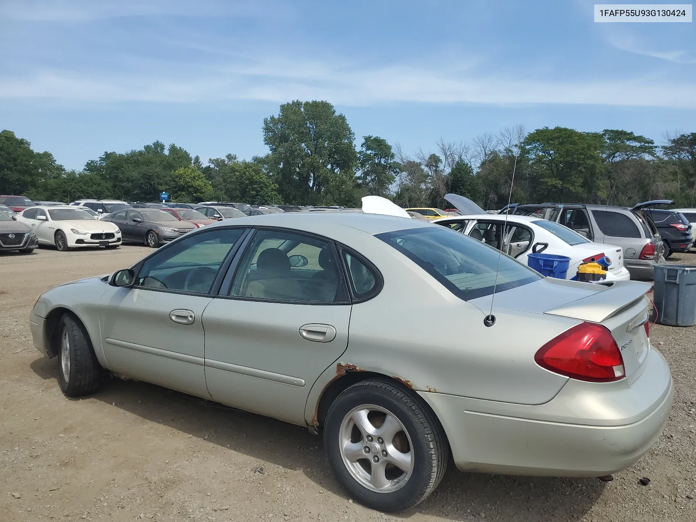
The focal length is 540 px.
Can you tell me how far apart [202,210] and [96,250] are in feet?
38.4

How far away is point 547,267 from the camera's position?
6.31 m

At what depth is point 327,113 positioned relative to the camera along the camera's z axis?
69375 mm

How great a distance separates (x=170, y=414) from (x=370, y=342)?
2186 millimetres

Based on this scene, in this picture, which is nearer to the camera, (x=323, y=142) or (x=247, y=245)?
(x=247, y=245)

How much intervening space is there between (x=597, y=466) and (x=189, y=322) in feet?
8.30

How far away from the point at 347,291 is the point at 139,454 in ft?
5.99

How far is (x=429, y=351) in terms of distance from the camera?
2678 mm

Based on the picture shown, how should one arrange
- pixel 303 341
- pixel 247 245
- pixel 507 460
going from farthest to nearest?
pixel 247 245
pixel 303 341
pixel 507 460

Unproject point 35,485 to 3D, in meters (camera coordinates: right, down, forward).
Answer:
(-1.84, 1.32, 3.20)

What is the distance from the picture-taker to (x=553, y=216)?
38.7 ft

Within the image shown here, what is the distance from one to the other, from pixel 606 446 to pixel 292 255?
2.08 metres

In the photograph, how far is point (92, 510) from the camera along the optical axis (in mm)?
2945

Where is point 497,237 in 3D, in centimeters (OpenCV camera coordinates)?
(235, -37, 849)

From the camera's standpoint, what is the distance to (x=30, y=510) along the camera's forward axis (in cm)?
293

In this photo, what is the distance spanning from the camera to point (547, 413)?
2.44 meters

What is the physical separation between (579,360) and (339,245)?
148 centimetres

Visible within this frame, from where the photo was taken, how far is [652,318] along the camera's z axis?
7922 mm

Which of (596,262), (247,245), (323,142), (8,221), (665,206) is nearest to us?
(247,245)

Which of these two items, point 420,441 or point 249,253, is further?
point 249,253

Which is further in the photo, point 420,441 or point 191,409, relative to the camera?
point 191,409

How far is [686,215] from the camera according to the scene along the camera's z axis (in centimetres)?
2112

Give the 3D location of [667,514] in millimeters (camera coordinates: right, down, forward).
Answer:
(1688, 1341, 2865)
